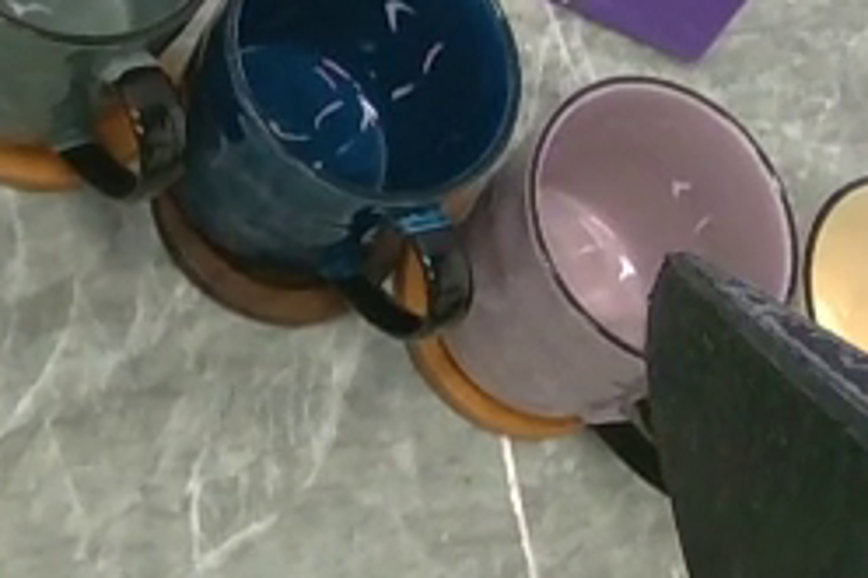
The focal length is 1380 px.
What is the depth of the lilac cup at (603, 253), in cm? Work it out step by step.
True span ≈ 11.5 cm
Edge pixels: (455, 363), (753, 142)
Span in pixels = √((753 − 455)² + (363 − 142)²) = 371 px
Depth = focal length × true span / span in pixels = 1380 × 11.5 / 371 = 42.8 cm
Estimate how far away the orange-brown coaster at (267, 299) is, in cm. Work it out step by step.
True span ≈ 6.2 cm
Edge pixels: (155, 227), (323, 321)
Span in pixels = √((323 − 155)² + (321 − 227)²) = 193 px
Depth = focal length × true span / span in pixels = 1380 × 6.2 / 193 = 44.3 cm
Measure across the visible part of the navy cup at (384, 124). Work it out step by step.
True span ≈ 9.0 cm
Edge pixels: (191, 77), (500, 153)
Span in pixels = √((500 − 191)² + (153 − 77)²) = 318 px
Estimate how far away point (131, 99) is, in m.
0.36
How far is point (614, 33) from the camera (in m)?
0.54
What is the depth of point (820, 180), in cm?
55.0
